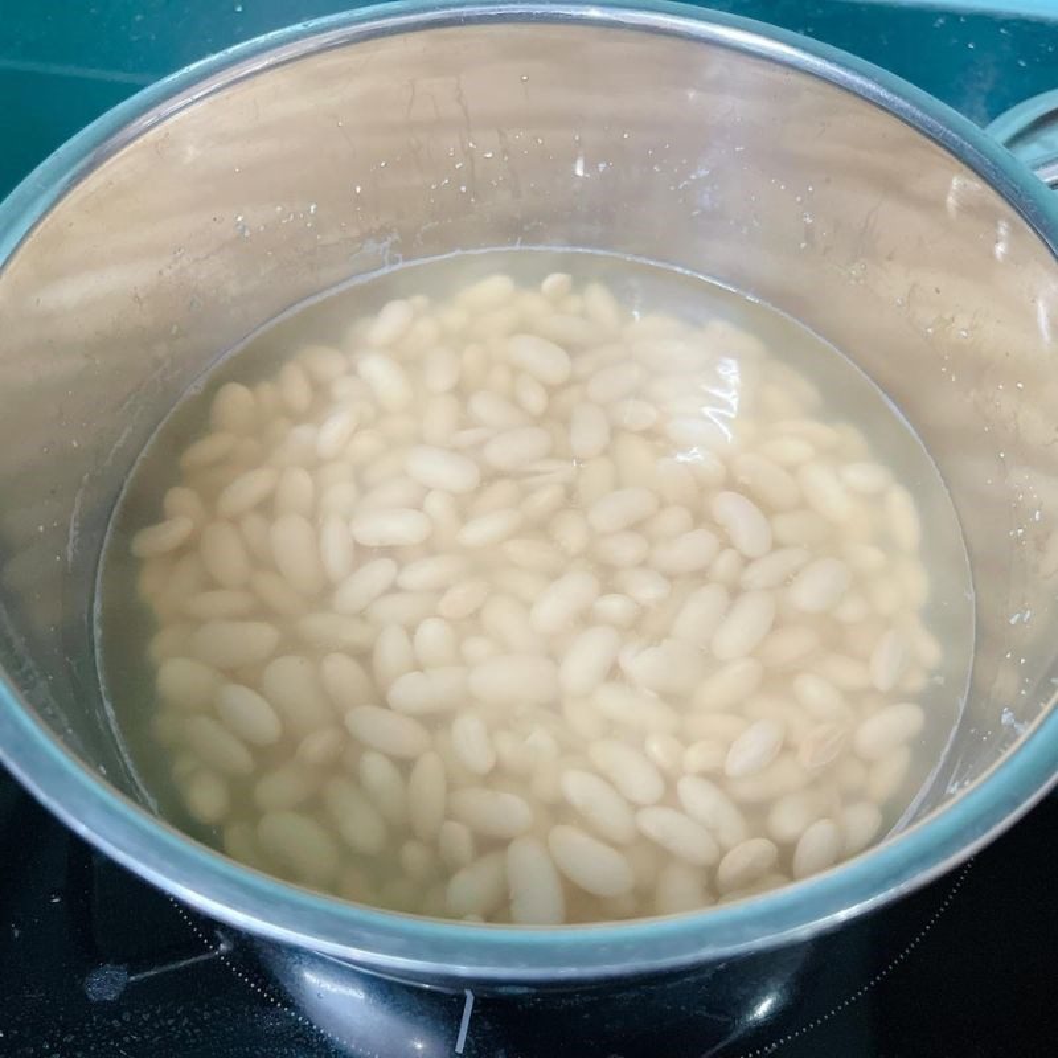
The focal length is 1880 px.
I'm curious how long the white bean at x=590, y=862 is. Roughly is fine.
17 mm
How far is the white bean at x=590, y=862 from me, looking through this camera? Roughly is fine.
322 mm
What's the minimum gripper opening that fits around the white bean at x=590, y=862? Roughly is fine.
9 mm
